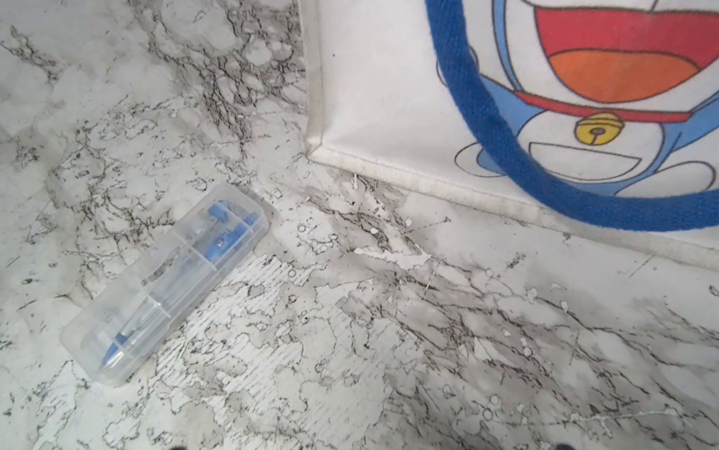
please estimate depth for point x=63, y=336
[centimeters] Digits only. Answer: 21.4
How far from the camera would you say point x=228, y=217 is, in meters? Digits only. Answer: 0.252
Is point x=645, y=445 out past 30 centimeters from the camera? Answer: No
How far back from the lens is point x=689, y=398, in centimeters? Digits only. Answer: 19.7
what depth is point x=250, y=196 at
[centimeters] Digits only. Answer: 27.7
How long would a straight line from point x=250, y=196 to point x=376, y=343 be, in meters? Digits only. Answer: 0.131
